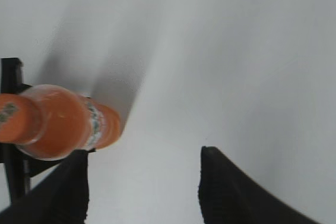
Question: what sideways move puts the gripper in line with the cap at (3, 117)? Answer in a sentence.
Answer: Measured left/right from the fingertips, the cap at (3, 117) sits 3.3 in left.

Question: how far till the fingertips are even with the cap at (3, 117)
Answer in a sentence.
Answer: In the pointing direction, the distance still to close between the jaws and the cap at (3, 117) is 2.5 in.

